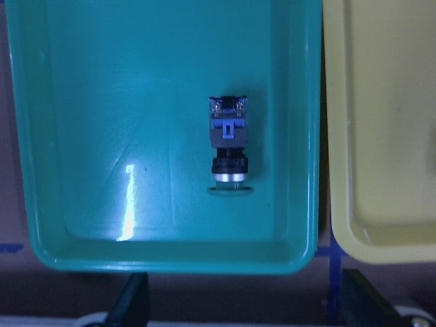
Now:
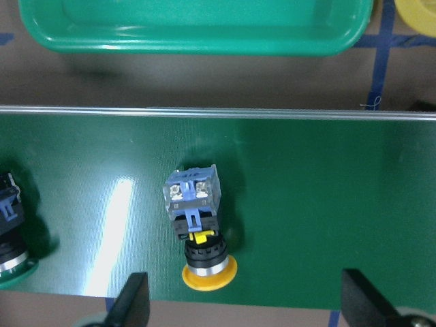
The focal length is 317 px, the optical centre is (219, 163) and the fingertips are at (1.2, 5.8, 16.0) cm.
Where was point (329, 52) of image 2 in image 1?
[284, 272]
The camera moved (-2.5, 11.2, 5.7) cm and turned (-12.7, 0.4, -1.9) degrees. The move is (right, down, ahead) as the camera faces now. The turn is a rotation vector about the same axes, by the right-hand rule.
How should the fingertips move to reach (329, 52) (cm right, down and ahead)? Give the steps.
In image 1: (284, 272)
Lens distortion: small
Corrected for the turn = (284, 272) rotated by (12.7, -0.4, 1.9) degrees = (276, 200)
Disparity in y = 200 - 52 = 148 px
Pixels from centre = 200 - 163 = 37 px
Depth = (focal length * move down - pixels from centre * move ahead) / disparity = (317 * 11.2 - 37 * 5.7) / 148 = (3550.4 - 210.9) / 148 = 3339.5 / 148 = 22.6 cm
Right of the camera = (x - centre x) * depth / focal length = (329 - 219) * 22.6 / 317 = 7.8 cm
Down from the camera = (y - centre y) * depth / focal length = (52 - 163) * 22.6 / 317 = -7.9 cm
Offset = (right, down, depth) - fingertips = (7.8, -7.9, 22.6) - (1.2, 5.8, 16.0) = (6.6, -13.7, 6.6) cm
Is that point where the fingertips would close? no
